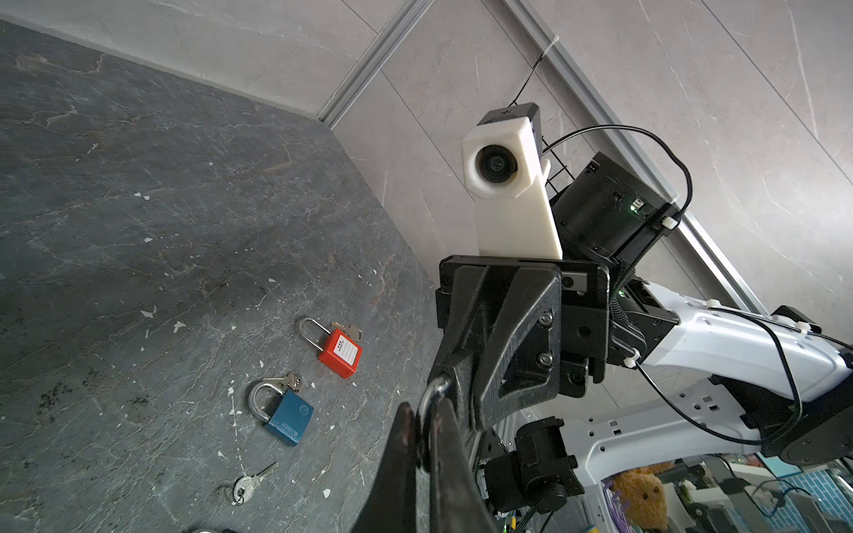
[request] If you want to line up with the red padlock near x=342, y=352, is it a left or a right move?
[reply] Left
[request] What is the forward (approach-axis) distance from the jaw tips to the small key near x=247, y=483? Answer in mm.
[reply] 81 millimeters
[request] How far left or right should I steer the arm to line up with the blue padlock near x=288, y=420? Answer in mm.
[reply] 129 millimeters to the left
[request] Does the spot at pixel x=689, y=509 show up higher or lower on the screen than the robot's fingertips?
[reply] Lower
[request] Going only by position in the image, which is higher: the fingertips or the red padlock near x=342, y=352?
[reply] The red padlock near x=342, y=352
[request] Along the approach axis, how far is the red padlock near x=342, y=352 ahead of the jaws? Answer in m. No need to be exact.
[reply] 0.22 meters
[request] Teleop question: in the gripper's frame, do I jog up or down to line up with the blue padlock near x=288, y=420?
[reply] Down
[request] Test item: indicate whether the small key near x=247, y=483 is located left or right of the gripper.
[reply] Left
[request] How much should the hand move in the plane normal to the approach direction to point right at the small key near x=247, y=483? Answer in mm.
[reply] 146 millimeters to the left, 184 millimeters down
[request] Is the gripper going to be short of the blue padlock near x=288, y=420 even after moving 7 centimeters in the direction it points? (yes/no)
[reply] Yes
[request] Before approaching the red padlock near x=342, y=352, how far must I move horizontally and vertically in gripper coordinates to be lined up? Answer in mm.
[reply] 101 millimeters to the left, 183 millimeters down
